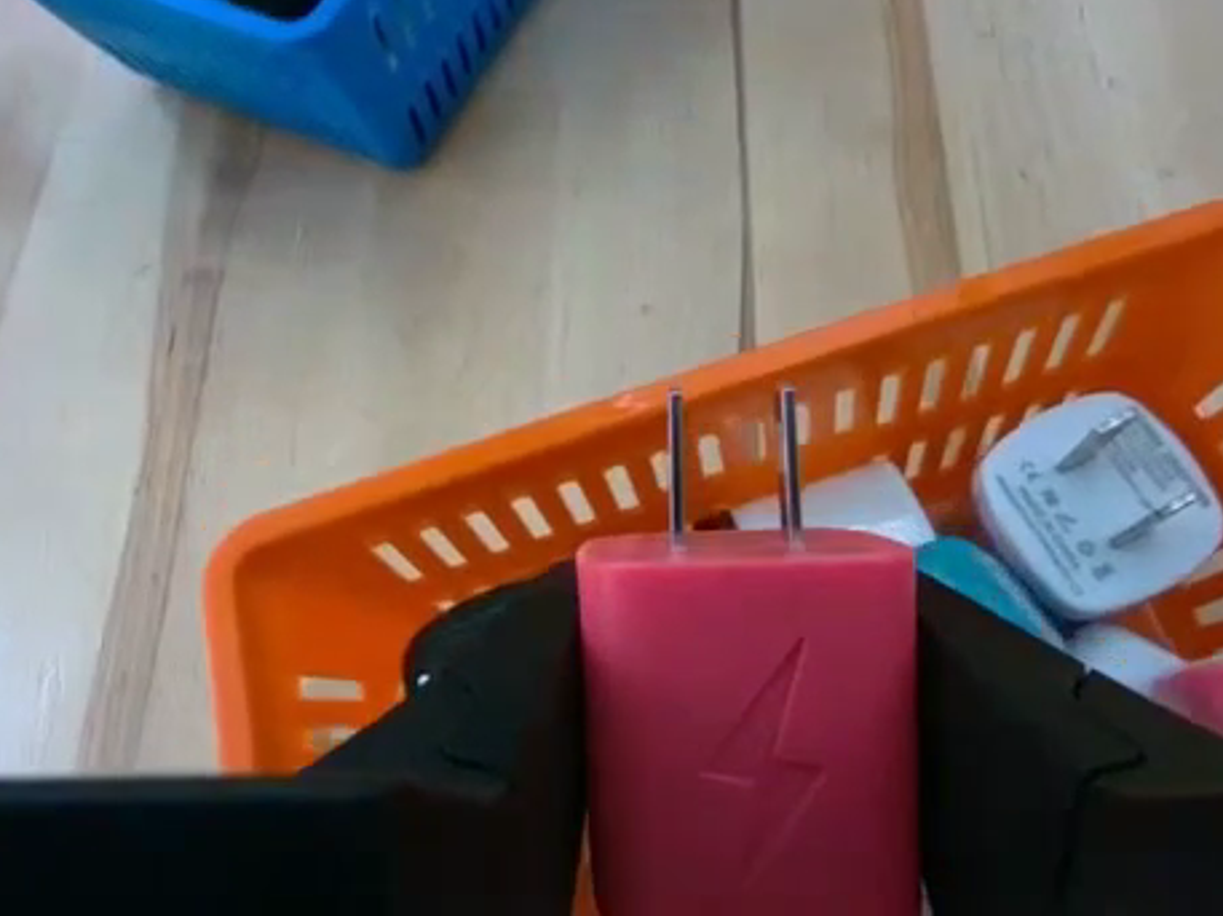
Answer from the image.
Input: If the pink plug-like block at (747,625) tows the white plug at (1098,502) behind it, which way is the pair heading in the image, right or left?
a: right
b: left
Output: b
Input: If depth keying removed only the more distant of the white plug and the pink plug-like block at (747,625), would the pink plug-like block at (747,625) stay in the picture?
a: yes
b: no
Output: a
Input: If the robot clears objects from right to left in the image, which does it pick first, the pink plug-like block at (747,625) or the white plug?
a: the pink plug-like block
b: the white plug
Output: b
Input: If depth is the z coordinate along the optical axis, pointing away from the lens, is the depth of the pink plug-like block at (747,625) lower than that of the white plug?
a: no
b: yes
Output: b
